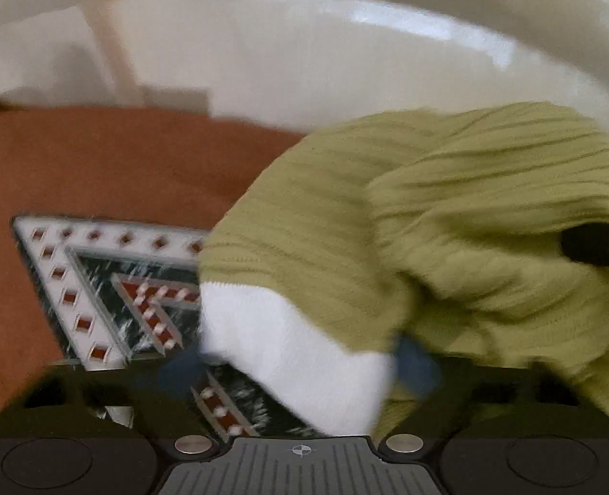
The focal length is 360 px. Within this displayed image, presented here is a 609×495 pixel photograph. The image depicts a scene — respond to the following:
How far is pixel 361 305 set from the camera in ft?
0.460

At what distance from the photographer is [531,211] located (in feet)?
0.405

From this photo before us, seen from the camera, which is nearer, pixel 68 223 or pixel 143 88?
pixel 68 223

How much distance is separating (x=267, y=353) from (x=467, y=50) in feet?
0.727

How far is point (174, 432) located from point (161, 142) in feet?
0.724

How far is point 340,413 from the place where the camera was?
0.393ft

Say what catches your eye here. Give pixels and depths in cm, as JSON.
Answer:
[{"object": "white cuff", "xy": [289, 360], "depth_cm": 13.1}, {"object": "patterned rug", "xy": [92, 283], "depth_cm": 16.0}]

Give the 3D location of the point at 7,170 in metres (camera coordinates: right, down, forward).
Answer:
(-0.240, -0.064, 0.212)

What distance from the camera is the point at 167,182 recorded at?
0.686 feet

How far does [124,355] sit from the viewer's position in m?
0.140

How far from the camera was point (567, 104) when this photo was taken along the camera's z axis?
0.657ft

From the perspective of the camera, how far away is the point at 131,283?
0.162 meters

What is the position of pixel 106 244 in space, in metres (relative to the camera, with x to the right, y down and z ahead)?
(-0.108, -0.002, 0.175)

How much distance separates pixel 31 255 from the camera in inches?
6.56

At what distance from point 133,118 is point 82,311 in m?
0.175

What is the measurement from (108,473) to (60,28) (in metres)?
0.332

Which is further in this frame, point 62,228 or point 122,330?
point 62,228

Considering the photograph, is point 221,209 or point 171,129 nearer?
point 221,209
